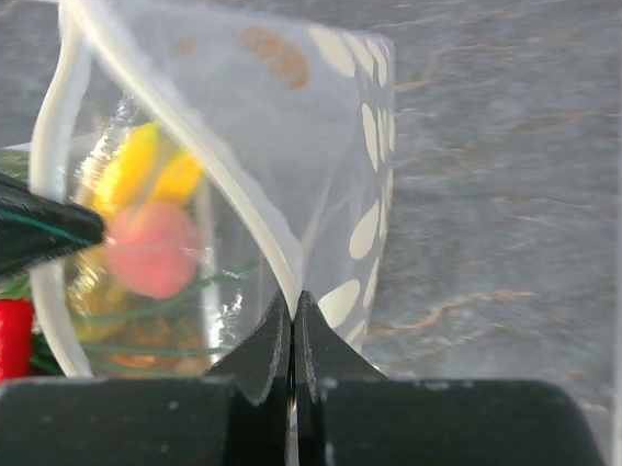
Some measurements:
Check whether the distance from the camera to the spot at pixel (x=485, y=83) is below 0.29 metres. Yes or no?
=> no
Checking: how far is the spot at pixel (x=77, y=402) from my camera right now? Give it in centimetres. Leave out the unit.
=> 3.2
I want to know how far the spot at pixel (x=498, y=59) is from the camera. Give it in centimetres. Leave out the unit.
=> 49.6
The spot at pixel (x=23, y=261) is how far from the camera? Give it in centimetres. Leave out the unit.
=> 17.8
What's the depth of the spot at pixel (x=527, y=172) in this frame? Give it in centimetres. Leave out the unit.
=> 46.9
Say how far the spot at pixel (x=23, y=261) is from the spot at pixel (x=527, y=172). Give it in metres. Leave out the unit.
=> 0.466
